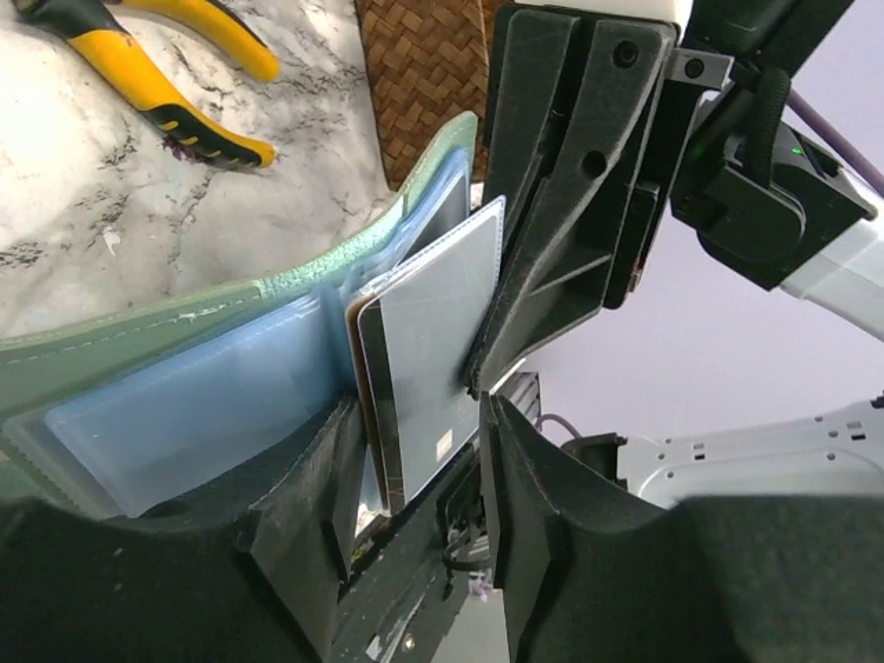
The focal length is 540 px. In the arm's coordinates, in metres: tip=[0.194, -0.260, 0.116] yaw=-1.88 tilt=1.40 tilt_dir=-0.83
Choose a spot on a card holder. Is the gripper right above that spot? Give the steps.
Card holder: pixel (268, 397)
Going straight down, the gripper lands at: (418, 406)
Offset right in the picture ≈ -0.038 m
Offset up in the picture ≈ 0.001 m
Picture right, in the arm's axes = (cos(yaw), sin(yaw)) = (cos(-1.88), sin(-1.88)) = (-0.304, -0.953)
Picture up, in the arm's axes = (-sin(yaw), cos(yaw)) = (0.953, -0.304)
Move = offset right * picture right + offset up * picture up = -0.038 * (-0.304, -0.953) + 0.001 * (0.953, -0.304) = (0.013, 0.036) m
New position = tip + move = (0.194, -0.260) + (0.013, 0.036) = (0.207, -0.224) m
Distance to move = sqrt(0.013^2 + 0.036^2) = 0.038 m
Lined up (within 0.02 m)? 0.038 >= 0.02, so no
